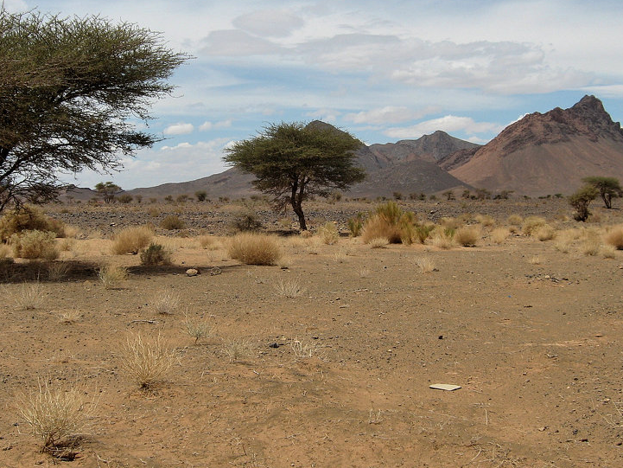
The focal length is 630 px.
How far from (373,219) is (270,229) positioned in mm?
7988

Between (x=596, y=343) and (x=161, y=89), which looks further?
(x=161, y=89)

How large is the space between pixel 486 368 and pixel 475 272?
8.15 metres

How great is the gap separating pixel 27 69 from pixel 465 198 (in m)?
63.6

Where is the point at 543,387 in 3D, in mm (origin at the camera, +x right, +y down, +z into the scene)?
(2438, 1607, 6684)

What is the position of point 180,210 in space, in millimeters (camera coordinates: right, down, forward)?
(-9700, -1743, 46091)

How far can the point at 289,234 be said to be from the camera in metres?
28.2

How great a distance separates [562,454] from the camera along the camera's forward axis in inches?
197

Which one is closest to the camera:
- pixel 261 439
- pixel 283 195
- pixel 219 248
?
pixel 261 439

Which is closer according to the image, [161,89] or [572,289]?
[572,289]

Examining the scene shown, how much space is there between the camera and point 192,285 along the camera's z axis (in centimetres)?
1309

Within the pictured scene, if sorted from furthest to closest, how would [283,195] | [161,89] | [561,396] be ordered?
[283,195] > [161,89] > [561,396]

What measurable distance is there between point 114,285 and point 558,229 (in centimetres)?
2315

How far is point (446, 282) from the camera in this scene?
1382 centimetres

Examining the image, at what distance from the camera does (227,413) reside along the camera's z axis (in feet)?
18.8

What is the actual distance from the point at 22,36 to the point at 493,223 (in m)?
26.4

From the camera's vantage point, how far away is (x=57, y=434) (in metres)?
4.91

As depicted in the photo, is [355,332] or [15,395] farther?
[355,332]

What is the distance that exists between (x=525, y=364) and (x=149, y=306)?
241 inches

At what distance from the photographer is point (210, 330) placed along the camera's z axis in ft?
29.1

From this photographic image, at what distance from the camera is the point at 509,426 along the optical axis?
5601mm

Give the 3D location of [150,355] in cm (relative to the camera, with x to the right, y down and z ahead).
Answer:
(-160, 120, 630)

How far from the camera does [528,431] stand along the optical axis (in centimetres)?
550
